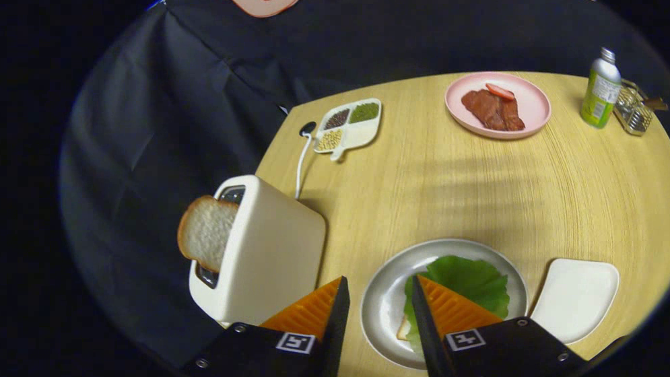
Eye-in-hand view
[request] At what distance from the camera does point 397,59 appear? Reply in plain English.
[reply] Along the camera's viewing axis, point 397,59 is 54.9cm out.
[request] At what distance from the camera does the grey plate at pixel 383,302 appear? Reply in plain English.
[reply] Along the camera's viewing axis, the grey plate at pixel 383,302 is 25.2cm out.
[request] At what distance from the camera does point 252,163 appear? Reply in plain English.
[reply] Along the camera's viewing axis, point 252,163 is 99.1cm out.
[request] At what distance from the camera does point 272,197 appear? Reply in plain English.
[reply] Along the camera's viewing axis, point 272,197 is 27.6cm out.
